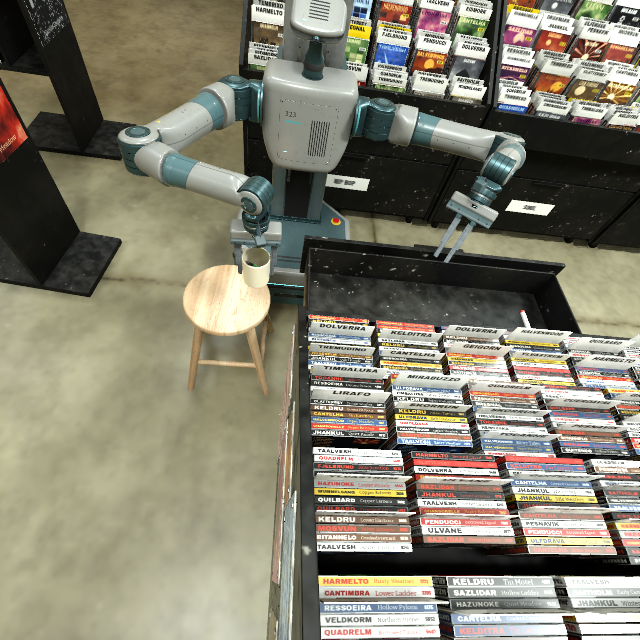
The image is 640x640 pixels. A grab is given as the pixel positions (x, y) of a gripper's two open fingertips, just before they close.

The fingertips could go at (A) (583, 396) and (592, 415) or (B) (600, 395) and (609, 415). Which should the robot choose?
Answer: A

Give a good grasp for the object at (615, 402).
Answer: [[579, 394], [589, 416]]

